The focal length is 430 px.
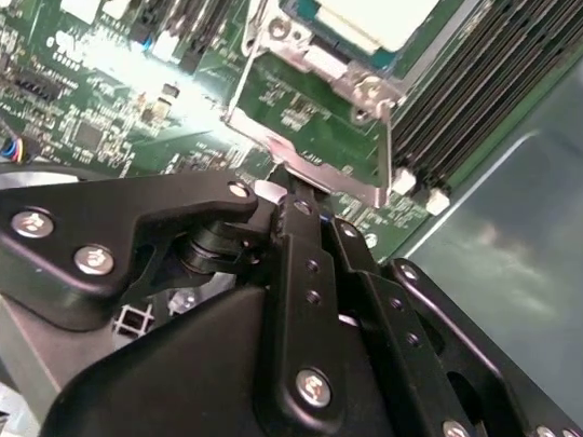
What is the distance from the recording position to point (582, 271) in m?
0.146

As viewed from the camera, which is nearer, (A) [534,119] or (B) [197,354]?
(B) [197,354]

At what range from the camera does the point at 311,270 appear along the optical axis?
9.5 cm

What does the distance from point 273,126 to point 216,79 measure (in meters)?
0.033

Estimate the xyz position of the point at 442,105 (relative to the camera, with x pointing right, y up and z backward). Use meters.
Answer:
(0.066, 0.050, -0.189)

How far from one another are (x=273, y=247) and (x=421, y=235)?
0.139m

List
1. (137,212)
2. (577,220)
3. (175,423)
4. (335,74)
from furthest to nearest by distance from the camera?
(335,74) > (577,220) > (137,212) > (175,423)

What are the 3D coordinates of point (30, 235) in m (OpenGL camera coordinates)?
(-0.041, -0.003, -0.065)

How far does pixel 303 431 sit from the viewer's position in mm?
58

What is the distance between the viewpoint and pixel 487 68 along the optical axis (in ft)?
0.592

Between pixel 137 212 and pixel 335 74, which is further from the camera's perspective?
pixel 335 74

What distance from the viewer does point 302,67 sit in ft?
0.585

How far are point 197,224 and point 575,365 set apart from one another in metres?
0.124

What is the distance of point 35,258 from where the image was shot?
0.062 metres

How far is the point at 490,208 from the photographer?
194 mm

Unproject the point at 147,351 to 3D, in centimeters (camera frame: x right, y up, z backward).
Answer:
(-2.2, -2.0, -6.3)

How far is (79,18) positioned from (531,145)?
19.8 centimetres

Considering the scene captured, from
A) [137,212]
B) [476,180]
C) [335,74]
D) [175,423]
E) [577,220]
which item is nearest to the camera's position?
[175,423]

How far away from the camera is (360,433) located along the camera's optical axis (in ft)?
0.228

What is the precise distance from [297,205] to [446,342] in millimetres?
54

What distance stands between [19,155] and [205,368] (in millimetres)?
158

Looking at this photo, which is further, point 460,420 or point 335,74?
point 335,74

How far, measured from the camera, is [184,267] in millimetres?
108
